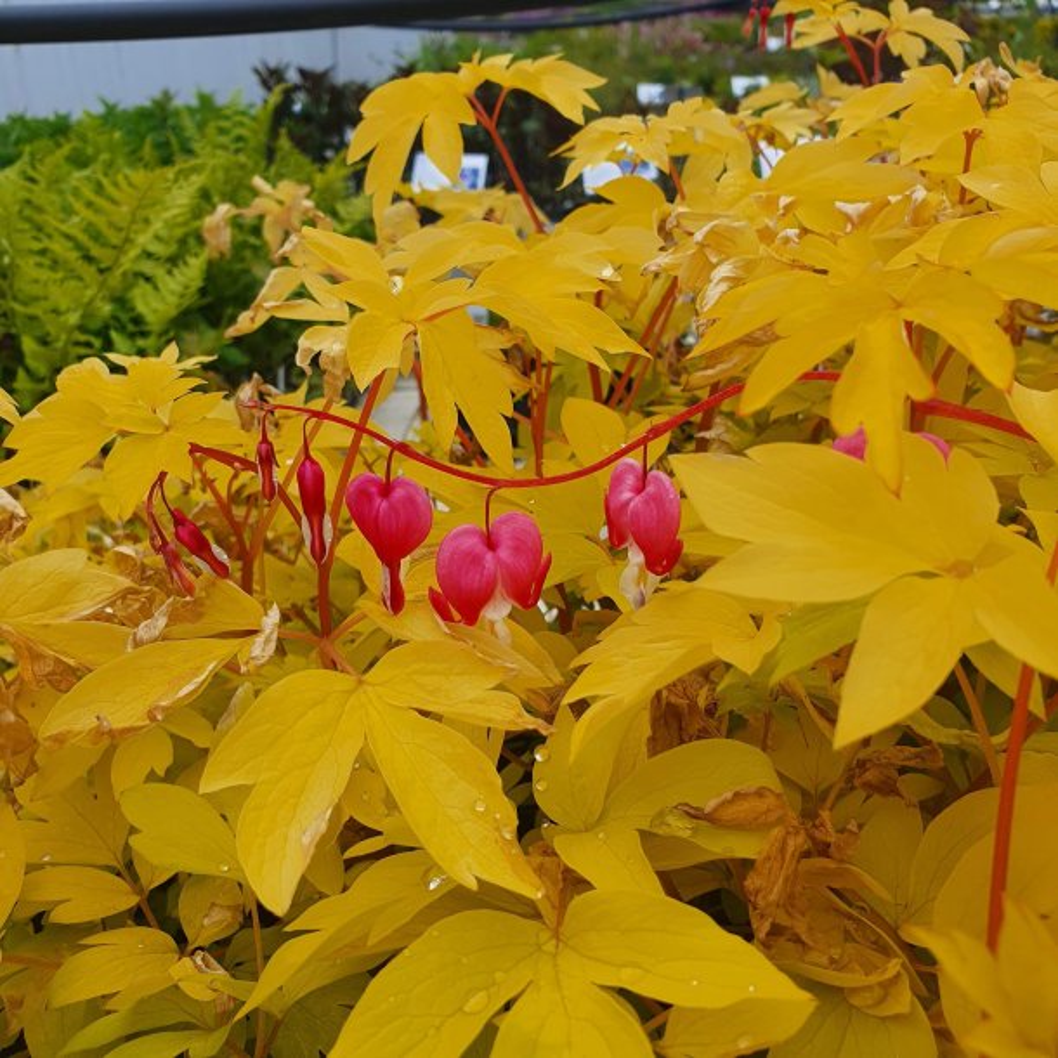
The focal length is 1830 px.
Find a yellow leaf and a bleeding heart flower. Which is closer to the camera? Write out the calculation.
Yellow leaf: at (800, 522), depth ~ 31.9 cm
Bleeding heart flower: at (642, 524), depth ~ 38.5 cm
Compare the depths: 31.9 < 38.5
Answer: yellow leaf
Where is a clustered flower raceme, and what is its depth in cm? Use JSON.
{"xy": [465, 552], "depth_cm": 38.2}
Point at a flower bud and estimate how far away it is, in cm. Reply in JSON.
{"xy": [391, 524], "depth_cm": 37.9}
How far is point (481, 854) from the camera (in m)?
0.335
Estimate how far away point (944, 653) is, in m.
0.300
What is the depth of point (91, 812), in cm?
42.7
